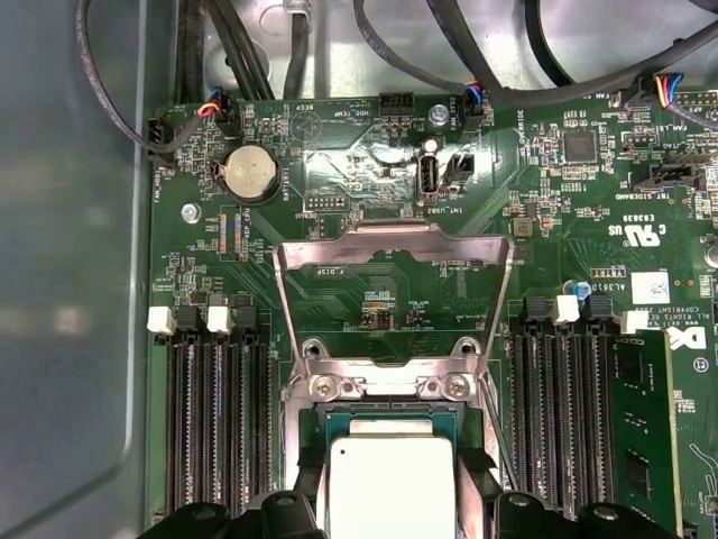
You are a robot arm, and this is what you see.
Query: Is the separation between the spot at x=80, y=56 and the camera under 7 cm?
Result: nope
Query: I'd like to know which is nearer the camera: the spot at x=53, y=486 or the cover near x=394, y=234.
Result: the spot at x=53, y=486
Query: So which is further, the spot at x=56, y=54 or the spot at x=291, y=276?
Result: the spot at x=291, y=276
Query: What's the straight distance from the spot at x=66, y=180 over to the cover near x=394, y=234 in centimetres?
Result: 10.4 cm
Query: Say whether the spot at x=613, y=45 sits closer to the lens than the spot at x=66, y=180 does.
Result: nope
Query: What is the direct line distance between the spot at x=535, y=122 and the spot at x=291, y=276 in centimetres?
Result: 10.8 cm
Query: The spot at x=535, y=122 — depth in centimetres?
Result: 16.6 cm
